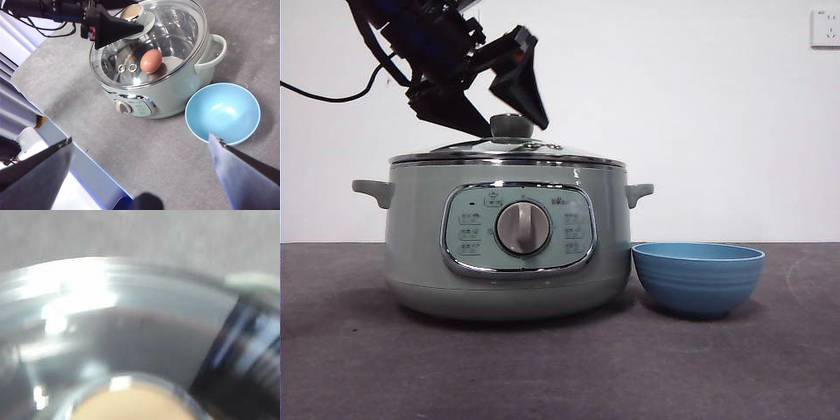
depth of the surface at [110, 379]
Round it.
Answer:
That's 13 cm.
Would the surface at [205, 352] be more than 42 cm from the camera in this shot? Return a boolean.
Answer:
false
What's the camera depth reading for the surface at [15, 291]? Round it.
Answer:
About 21 cm.
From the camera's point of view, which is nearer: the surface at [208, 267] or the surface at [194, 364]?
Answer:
Should be the surface at [194, 364].
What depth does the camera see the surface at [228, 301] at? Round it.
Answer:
Looks like 22 cm.
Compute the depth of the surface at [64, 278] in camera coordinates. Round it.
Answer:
The depth is 22 cm.
